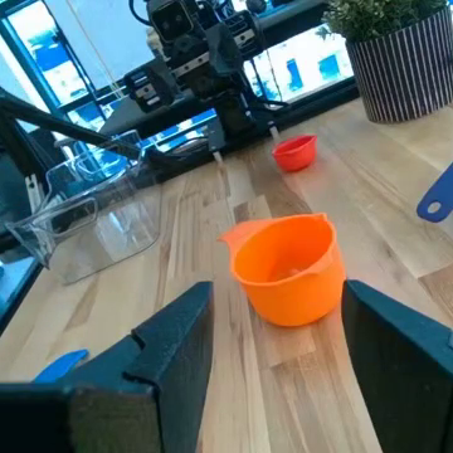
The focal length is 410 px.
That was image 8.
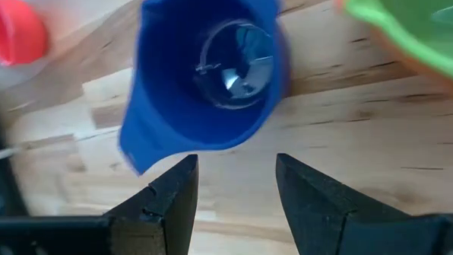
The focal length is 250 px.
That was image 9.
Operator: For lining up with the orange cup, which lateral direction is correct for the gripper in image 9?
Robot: Left
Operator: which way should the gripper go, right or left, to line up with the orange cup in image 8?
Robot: Right
